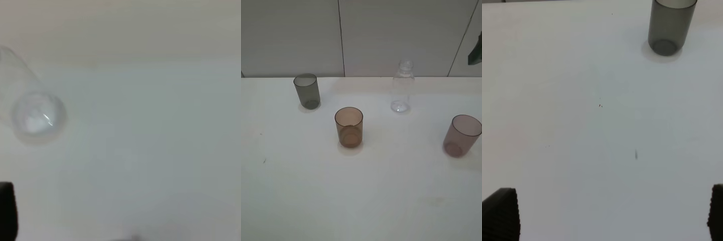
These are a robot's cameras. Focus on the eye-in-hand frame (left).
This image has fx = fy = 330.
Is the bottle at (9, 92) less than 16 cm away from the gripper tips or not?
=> No
